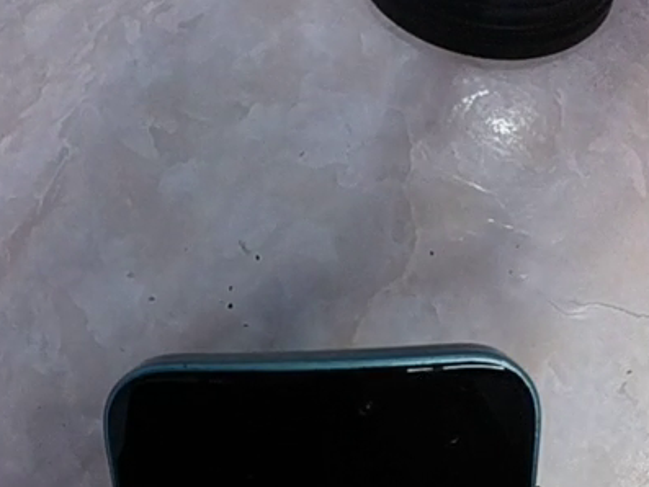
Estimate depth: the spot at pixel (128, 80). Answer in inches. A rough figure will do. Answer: Its depth is about 9 in.
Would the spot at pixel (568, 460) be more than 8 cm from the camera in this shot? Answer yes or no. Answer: Yes
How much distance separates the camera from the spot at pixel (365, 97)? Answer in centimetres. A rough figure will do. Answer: 21 cm or so.
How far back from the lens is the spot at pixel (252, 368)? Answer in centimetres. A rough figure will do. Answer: 9 cm, roughly.
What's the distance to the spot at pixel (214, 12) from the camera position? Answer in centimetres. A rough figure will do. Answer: 23 cm, roughly.
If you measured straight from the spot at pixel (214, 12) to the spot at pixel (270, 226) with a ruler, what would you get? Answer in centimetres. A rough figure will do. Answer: Looks like 10 cm.
